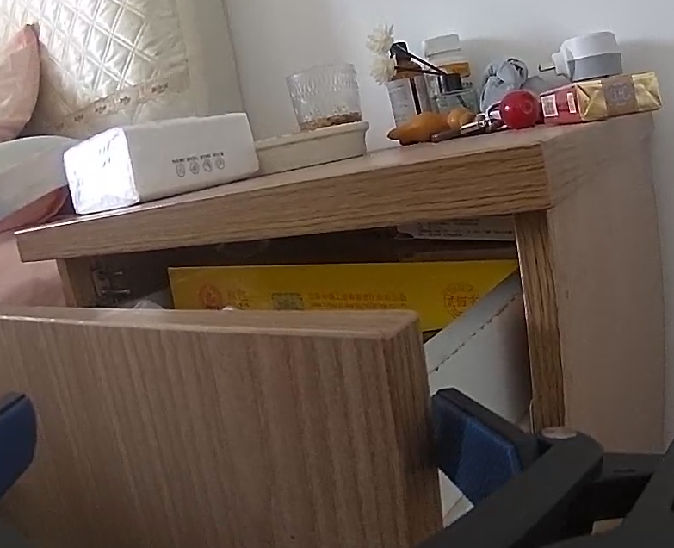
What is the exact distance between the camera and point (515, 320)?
26.9 centimetres

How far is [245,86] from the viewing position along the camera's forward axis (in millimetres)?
870

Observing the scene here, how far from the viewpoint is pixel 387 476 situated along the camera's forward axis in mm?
121

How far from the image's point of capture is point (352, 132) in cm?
56.5

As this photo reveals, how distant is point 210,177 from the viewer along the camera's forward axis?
492 mm

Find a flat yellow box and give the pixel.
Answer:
(337,299)

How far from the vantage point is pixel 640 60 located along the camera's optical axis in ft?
1.912

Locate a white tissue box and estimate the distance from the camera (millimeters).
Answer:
(161, 161), 455 millimeters

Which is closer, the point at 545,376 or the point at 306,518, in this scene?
the point at 306,518

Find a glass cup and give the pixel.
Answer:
[324, 96]

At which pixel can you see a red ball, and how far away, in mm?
(518, 109), 457 mm

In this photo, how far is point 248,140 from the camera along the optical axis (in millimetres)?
532

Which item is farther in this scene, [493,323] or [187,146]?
[187,146]

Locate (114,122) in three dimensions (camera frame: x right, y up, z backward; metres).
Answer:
(-0.300, 0.208, -0.820)

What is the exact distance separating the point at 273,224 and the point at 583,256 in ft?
0.494

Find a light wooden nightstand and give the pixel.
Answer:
[458,183]

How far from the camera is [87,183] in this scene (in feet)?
1.530

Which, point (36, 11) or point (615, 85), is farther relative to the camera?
point (36, 11)

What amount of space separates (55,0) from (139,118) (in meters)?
0.286

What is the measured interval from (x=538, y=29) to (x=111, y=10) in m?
0.561

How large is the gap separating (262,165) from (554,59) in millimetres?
315

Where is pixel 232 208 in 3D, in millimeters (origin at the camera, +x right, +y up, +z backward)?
(-52, 33, -316)
